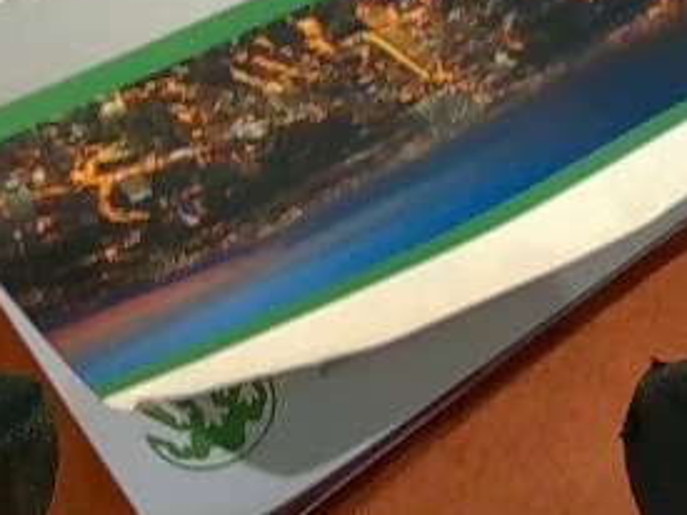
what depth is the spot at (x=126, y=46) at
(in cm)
Estimated at 23.4 cm.

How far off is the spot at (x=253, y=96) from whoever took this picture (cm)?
Roughly 22.5 cm from the viewpoint.

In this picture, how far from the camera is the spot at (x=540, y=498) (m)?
Approximately 0.195 m.

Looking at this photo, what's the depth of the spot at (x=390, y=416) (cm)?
Looks like 18.8 cm.

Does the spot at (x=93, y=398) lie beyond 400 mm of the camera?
nope

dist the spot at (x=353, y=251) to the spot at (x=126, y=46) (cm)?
Around 8.1 cm, point to point.

